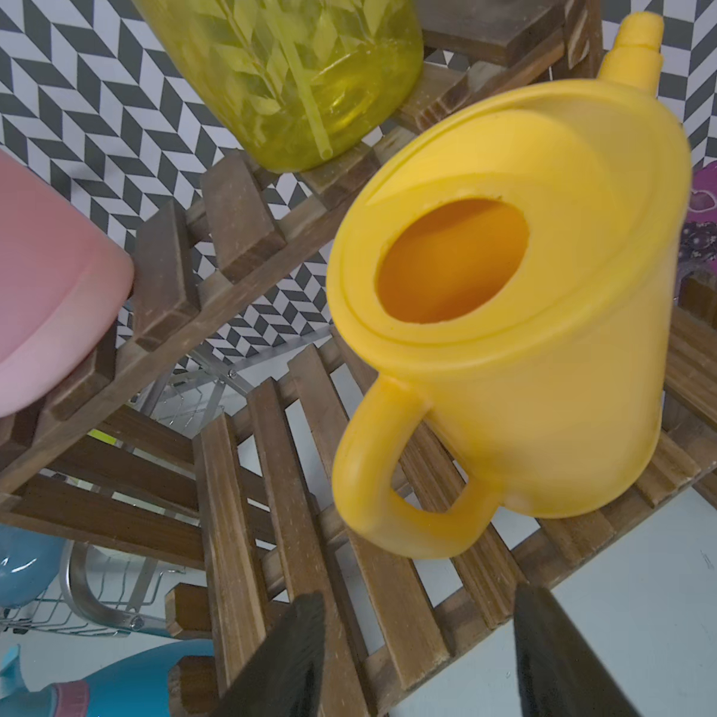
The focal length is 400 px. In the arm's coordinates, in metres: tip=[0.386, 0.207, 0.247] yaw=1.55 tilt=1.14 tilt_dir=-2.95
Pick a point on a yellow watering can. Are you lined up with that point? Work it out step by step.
Yellow watering can: pixel (533, 298)
Spot straight below the gripper: (494, 638)
Error right in the picture ≈ 0.043 m
Error up in the picture ≈ 0.049 m
Picture right, in the arm's axes = (cos(yaw), sin(yaw)) = (cos(1.55), sin(1.55)) = (0.021, 1.000)
Picture up, in the arm's axes = (-sin(yaw), cos(yaw)) = (-1.000, 0.021)
Move = error right × picture right + error up × picture up = 0.043 × (0.021, 1.000) + 0.049 × (-1.000, 0.021) = (-0.048, 0.044) m
Goal = tip + move = (0.386, 0.207) + (-0.048, 0.044) = (0.338, 0.251) m
Length of the move = √((-0.048)² + 0.044²) = 0.065 m
Lined up (within 0.02 m)? 0.065 ≥ 0.02, so no
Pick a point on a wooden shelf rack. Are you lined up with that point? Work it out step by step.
Wooden shelf rack: pixel (284, 497)
Spot straight below the gripper: (494, 638)
Error right in the picture ≈ -0.115 m
Error up in the picture ≈ 0.070 m
Picture right, in the arm's axes = (cos(yaw), sin(yaw)) = (cos(1.55), sin(1.55)) = (0.021, 1.000)
Picture up, in the arm's axes = (-sin(yaw), cos(yaw)) = (-1.000, 0.021)
Move = error right × picture right + error up × picture up = -0.115 × (0.021, 1.000) + 0.070 × (-1.000, 0.021) = (-0.072, -0.114) m
Goal = tip + move = (0.386, 0.207) + (-0.072, -0.114) = (0.314, 0.093) m
Length of the move = √((-0.072)² + (-0.114)²) = 0.135 m
Lined up (within 0.02 m)? 0.135 ≥ 0.02, so no
